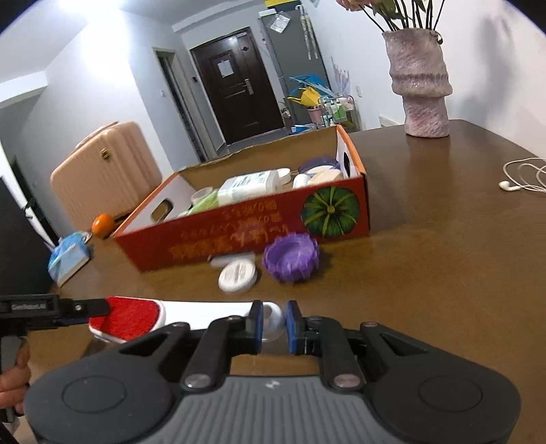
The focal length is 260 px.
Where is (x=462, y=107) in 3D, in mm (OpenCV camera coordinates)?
(537, -391, 490)

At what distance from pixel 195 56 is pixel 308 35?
8.595 ft

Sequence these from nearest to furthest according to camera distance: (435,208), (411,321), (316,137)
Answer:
1. (411,321)
2. (435,208)
3. (316,137)

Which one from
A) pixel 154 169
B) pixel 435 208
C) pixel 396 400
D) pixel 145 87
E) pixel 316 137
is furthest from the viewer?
pixel 145 87

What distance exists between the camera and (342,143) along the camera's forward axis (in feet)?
1.172

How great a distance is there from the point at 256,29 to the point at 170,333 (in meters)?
5.039

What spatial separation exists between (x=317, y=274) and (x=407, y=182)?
207 mm

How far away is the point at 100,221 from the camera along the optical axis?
0.525 metres

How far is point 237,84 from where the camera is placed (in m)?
3.971

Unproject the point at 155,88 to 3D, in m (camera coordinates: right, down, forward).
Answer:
(-1.477, -1.956, 2.489)

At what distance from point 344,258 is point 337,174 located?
12.0 centimetres

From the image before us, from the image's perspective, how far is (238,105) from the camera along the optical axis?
13.793 ft

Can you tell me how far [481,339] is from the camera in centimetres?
12.8

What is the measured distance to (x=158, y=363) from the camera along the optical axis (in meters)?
0.065

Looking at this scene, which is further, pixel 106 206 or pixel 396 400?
pixel 106 206

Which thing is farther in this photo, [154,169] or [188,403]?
[154,169]

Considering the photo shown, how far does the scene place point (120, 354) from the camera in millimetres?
64

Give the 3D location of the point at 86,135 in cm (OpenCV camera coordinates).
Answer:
(-236.4, -139.3, 233.9)

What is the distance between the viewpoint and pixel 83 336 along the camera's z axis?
267mm

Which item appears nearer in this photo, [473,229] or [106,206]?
[473,229]

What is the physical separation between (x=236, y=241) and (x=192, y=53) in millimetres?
5051

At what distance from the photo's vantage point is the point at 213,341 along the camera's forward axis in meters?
0.084

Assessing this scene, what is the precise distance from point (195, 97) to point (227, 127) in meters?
0.964
